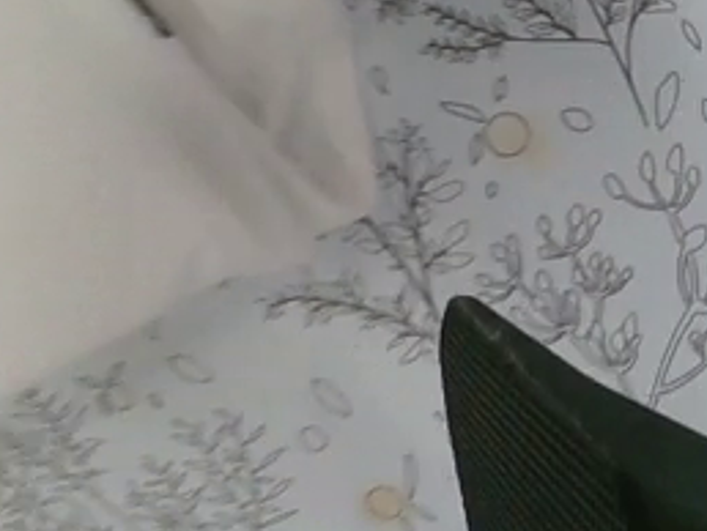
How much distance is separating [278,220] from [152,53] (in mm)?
46

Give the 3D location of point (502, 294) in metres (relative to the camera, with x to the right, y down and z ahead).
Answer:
(0.031, 0.006, 0.232)

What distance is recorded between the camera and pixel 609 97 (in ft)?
0.707

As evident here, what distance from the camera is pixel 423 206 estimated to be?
22.6 cm

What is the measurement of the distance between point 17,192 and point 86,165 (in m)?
0.015

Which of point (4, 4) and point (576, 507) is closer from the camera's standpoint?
point (576, 507)

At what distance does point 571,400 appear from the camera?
108 mm

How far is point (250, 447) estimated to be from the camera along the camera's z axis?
249 millimetres

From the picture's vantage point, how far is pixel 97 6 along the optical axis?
0.188 meters

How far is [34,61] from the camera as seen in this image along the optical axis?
0.190m

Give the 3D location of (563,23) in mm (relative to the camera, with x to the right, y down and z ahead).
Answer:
(40, -47, 210)

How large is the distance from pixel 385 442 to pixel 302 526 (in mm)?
30

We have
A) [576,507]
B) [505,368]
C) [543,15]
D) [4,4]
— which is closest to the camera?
[576,507]

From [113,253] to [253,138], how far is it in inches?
1.43

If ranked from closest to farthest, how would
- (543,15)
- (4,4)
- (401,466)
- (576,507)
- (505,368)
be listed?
(576,507)
(505,368)
(4,4)
(543,15)
(401,466)

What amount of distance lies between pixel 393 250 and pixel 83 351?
0.223 feet

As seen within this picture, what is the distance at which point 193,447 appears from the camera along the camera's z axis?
0.249 metres

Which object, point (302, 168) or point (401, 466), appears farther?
point (401, 466)

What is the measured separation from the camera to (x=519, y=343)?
12.7 cm

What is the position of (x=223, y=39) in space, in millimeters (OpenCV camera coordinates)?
(-25, -43, 200)

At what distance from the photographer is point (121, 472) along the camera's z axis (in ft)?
0.829

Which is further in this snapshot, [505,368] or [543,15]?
[543,15]

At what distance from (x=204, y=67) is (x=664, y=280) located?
0.104m
